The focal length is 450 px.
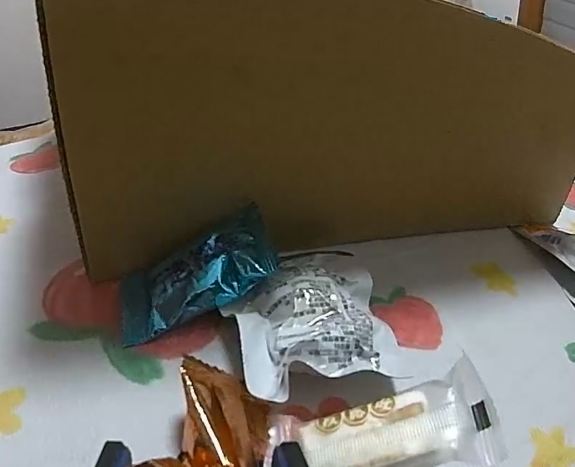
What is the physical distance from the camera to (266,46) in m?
0.15

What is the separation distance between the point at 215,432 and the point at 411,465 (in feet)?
0.18

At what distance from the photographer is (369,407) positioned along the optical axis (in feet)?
0.39

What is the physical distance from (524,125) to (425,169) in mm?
70

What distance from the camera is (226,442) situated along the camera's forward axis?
4.20 inches

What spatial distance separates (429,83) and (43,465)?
20.3 centimetres

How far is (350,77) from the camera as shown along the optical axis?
165mm

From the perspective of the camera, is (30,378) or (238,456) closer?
(238,456)

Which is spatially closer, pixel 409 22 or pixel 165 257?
pixel 409 22

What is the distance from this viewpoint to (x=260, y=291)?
0.536 feet

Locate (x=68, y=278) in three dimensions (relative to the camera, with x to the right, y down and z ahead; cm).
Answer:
(-9.6, 1.7, 17.9)

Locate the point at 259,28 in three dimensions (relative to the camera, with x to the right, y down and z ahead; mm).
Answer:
(-6, -70, 141)

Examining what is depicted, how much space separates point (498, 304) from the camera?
202 millimetres

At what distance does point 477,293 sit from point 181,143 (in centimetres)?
15.3

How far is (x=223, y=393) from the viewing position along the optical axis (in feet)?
0.39

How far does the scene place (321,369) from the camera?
133mm

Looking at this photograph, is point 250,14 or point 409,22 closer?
point 250,14

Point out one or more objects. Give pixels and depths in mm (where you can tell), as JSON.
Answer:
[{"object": "clear-wrapped white wafer roll", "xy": [383, 431]}, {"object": "silver pouch", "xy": [317, 321], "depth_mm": 149}, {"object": "tall cardboard box", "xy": [317, 124], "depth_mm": 173}, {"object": "teal packet", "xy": [200, 277], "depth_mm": 162}]
